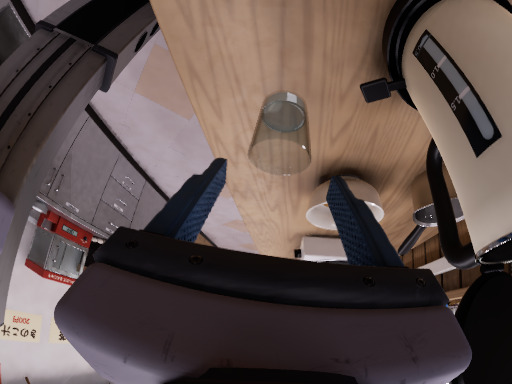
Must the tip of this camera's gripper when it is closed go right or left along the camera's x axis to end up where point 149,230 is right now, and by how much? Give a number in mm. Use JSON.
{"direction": "left", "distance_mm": 67}

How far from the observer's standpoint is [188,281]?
6.3 cm

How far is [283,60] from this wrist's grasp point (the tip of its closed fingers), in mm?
139

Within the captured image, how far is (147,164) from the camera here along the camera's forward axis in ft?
7.320

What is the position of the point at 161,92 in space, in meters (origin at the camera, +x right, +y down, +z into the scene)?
(-0.613, -0.646, 1.354)

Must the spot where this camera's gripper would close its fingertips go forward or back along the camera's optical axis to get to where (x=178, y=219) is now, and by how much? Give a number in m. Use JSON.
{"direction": "back", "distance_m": 0.097}

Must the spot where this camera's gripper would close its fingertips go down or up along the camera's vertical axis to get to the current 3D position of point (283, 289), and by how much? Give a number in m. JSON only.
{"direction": "down", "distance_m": 0.040}

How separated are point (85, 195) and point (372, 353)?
6.474 feet

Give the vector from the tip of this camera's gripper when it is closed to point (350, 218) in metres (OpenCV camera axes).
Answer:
(0.040, 0.028, -0.066)

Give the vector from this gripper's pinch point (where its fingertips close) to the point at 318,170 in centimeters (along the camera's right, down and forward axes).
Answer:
(9.5, -2.8, 21.3)

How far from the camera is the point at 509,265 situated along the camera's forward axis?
0.283 meters

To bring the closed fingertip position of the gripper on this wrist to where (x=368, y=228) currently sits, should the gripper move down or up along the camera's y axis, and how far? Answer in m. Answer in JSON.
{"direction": "down", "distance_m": 0.032}

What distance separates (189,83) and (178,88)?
1.217m

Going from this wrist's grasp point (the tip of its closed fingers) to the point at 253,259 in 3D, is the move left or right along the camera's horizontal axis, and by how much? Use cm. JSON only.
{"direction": "left", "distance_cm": 2.0}

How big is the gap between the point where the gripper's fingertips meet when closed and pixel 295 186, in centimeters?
28.6

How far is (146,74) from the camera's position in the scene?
122.0 cm

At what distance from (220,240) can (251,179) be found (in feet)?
13.891

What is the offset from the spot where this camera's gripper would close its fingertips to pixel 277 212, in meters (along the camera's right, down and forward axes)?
(0.038, 0.066, 0.417)

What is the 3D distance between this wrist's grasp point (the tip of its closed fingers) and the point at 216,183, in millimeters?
61

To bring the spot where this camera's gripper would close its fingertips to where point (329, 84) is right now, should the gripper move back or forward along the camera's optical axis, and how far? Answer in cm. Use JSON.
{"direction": "forward", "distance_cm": 4.6}
